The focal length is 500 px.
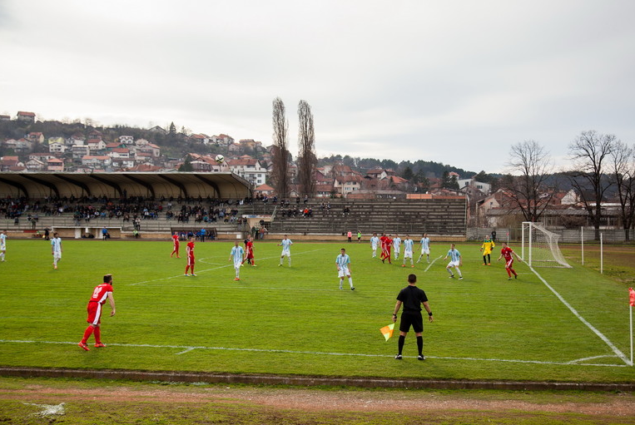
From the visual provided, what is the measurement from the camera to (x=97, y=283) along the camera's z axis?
23.1 metres

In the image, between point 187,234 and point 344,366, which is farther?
point 187,234

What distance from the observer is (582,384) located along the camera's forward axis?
31.5ft

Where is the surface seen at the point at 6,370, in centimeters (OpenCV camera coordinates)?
(-642, 326, 1038)

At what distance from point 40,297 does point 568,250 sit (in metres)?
46.5

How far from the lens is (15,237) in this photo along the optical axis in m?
61.3

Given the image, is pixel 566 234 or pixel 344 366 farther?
pixel 566 234

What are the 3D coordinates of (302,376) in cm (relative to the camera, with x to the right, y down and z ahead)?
(-30, 328, 1006)

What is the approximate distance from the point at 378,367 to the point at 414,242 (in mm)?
46649

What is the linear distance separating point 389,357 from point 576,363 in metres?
3.98

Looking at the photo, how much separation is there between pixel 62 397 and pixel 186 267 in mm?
19092

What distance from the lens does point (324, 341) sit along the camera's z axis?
12562 millimetres

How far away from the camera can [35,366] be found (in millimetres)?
10637

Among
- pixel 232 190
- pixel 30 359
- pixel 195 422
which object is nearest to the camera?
pixel 195 422

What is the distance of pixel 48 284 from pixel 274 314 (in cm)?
1208

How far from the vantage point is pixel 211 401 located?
884 cm

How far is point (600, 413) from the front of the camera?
8387 millimetres

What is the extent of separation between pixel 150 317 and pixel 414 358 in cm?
840

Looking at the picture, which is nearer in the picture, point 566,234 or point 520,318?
point 520,318

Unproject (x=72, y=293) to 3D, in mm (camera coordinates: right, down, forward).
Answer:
(-9662, 3189, 19867)

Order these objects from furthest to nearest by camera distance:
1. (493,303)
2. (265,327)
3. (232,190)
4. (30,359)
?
(232,190) → (493,303) → (265,327) → (30,359)

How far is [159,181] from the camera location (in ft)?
231

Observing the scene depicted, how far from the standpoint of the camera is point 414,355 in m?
11.5
